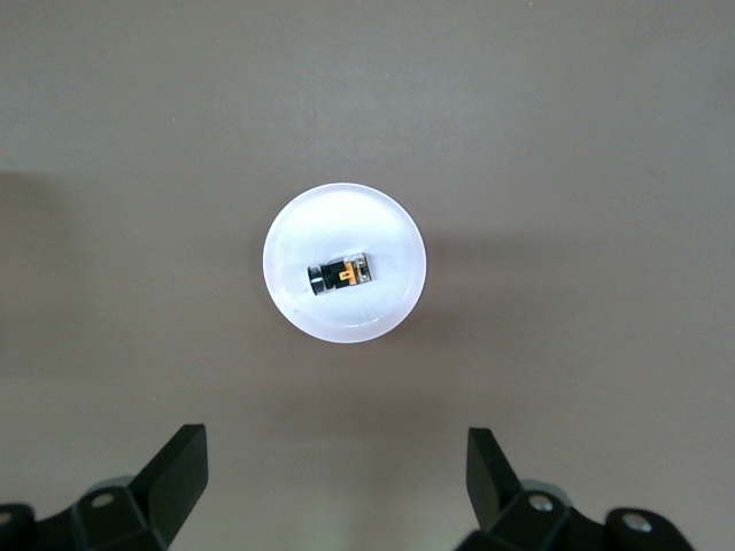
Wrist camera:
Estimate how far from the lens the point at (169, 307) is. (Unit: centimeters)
about 54.4 cm
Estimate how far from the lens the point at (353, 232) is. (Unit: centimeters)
about 51.0 cm
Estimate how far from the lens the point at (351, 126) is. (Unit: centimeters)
about 48.4 cm
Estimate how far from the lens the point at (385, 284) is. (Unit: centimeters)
about 52.2 cm
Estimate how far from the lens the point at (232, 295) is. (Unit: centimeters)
about 53.7 cm
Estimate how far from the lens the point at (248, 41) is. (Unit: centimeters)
about 46.8 cm
